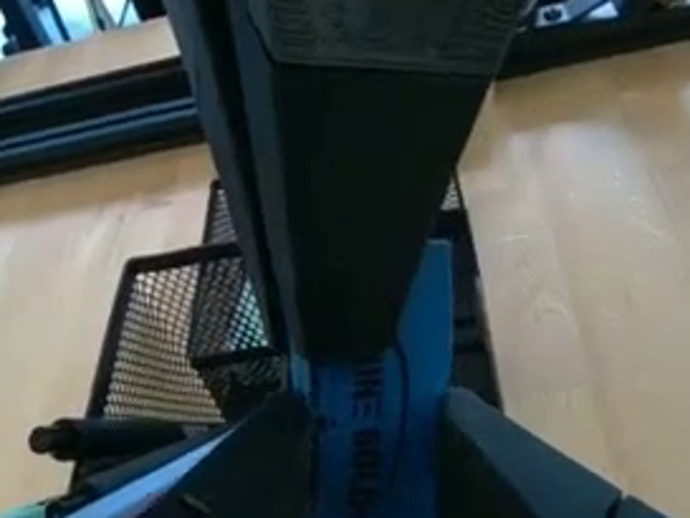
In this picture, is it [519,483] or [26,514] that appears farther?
[26,514]

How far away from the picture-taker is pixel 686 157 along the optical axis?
1.223ft

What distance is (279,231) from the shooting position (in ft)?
0.32

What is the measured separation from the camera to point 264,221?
0.10 m

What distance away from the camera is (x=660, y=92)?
410 mm

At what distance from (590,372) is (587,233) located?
74 millimetres

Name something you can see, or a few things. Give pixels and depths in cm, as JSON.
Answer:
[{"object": "small blue block", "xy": [370, 445], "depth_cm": 10.3}]

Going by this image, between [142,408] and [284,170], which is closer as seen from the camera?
[284,170]

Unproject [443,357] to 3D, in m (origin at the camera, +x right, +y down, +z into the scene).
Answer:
(0.012, 0.013, 0.105)

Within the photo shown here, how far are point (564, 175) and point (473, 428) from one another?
12.20 inches

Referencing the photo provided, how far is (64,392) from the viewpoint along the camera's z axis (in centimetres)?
35.6

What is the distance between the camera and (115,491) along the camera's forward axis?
0.16 m

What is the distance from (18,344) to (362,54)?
34.3 cm

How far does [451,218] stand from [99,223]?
202 mm

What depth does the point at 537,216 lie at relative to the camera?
368 millimetres

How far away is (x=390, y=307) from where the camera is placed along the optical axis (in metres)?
0.10

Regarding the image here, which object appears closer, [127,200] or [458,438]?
[458,438]

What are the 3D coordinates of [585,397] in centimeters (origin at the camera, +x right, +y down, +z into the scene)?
(8.5, 5.0, 29.6)
